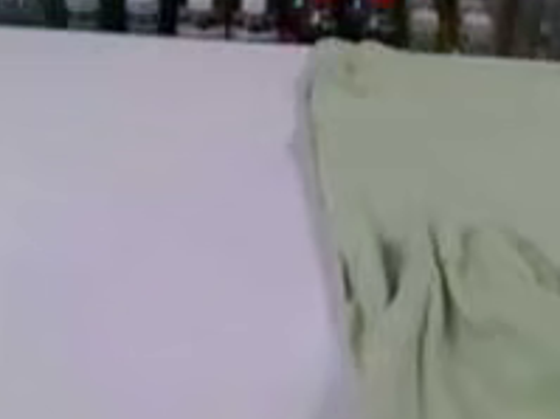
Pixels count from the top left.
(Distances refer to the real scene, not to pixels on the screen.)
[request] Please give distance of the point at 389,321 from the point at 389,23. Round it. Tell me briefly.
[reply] roughly 1.0 m
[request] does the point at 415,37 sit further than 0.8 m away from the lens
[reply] Yep.
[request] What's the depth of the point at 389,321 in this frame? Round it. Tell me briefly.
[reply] 0.3 m, roughly.
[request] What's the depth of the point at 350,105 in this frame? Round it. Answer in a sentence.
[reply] It's about 0.4 m away.
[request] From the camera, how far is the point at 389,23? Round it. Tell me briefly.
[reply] Approximately 1.2 m.
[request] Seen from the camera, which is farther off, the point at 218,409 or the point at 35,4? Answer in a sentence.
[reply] The more distant is the point at 35,4.
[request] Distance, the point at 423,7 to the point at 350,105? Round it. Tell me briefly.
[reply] Roughly 0.8 m in a straight line.
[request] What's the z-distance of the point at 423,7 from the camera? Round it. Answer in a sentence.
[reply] The camera is 1.2 m from the point at 423,7.
